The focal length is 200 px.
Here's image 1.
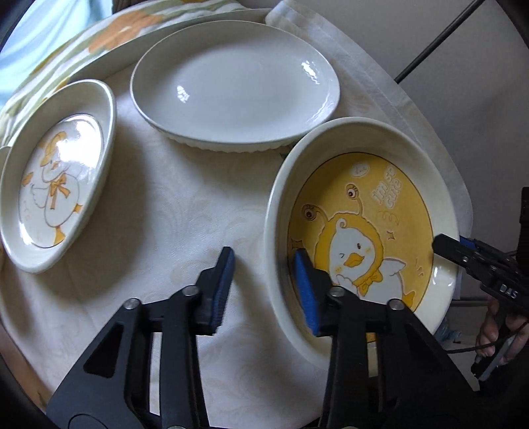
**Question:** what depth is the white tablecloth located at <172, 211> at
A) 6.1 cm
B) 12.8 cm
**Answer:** B

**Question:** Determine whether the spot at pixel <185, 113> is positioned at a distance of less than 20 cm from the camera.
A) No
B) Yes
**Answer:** B

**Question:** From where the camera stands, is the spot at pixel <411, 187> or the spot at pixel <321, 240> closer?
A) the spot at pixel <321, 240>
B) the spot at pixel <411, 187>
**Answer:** A

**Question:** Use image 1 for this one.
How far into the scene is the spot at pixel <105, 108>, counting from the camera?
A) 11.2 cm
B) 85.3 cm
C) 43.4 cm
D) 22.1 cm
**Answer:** A

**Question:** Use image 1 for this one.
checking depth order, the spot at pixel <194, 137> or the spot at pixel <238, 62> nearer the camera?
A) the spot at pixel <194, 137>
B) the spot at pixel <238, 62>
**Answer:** A

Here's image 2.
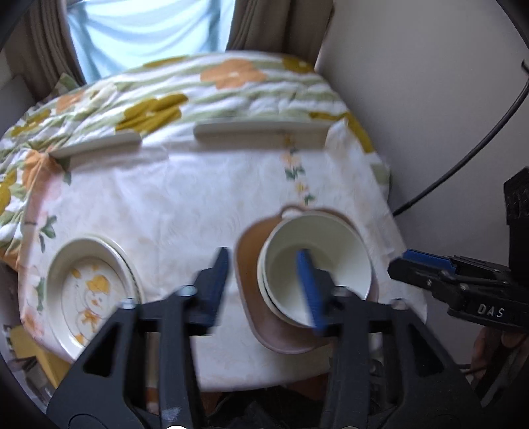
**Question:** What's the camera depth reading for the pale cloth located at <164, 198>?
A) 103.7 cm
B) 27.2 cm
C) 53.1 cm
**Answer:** B

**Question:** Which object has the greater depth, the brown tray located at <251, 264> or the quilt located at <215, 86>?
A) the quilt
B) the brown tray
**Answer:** A

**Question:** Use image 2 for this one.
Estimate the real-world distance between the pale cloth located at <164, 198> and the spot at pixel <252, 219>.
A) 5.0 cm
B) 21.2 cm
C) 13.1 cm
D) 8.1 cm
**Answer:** C

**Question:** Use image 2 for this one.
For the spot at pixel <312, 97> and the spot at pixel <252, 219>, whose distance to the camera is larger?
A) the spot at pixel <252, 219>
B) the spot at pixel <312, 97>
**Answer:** B

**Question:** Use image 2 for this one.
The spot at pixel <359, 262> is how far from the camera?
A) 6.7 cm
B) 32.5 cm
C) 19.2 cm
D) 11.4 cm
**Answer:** C

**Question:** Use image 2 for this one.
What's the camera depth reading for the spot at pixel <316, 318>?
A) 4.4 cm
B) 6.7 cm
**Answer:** B

